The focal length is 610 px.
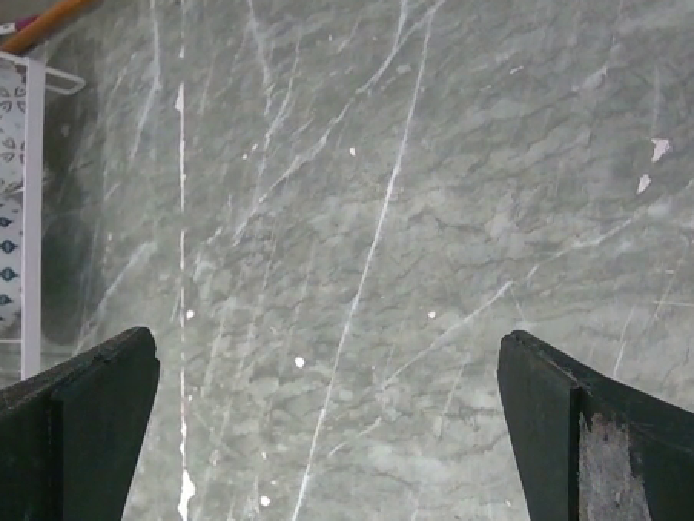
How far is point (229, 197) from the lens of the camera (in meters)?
0.420

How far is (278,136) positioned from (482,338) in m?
0.190

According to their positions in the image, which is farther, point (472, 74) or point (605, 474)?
point (472, 74)

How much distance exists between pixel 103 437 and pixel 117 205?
1.413 ft

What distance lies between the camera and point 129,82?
50.7 cm

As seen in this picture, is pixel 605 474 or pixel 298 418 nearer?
pixel 605 474

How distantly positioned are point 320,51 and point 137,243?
22.1cm

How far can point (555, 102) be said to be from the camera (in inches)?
11.09

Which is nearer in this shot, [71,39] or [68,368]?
[68,368]

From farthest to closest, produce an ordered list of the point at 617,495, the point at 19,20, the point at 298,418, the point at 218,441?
1. the point at 19,20
2. the point at 218,441
3. the point at 298,418
4. the point at 617,495

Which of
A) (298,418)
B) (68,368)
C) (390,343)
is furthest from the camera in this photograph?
(298,418)

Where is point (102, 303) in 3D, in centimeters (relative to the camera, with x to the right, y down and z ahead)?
(-20.9, 3.7, 51.5)

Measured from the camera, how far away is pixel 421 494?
31.2 centimetres

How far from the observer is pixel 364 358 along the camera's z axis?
34.0 centimetres

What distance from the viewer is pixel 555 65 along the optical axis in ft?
0.928

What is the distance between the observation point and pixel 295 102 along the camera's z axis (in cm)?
38.6

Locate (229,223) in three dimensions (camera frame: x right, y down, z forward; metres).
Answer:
(-0.081, -0.025, 0.418)

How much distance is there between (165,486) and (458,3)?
0.384 meters

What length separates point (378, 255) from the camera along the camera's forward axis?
0.338 meters

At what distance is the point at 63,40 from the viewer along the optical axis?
0.582 metres

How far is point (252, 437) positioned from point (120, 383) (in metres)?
0.286

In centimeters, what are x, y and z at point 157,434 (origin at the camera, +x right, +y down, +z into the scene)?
(-14.4, 13.2, 45.7)

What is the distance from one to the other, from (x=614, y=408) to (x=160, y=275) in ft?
1.368
